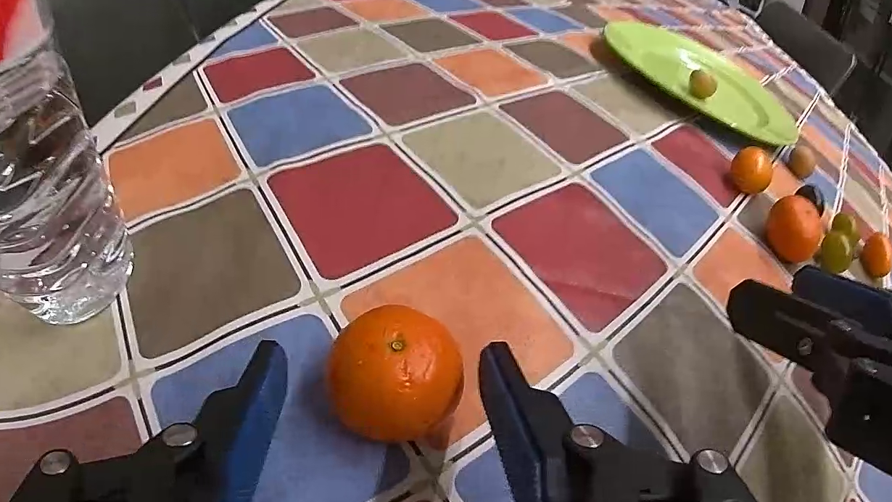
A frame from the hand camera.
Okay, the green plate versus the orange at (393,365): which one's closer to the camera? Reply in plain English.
The orange is nearer.
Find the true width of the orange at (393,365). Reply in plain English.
Somewhere near 3.6 centimetres.
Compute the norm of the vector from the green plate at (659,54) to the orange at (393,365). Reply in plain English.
Just about 42.9 centimetres.
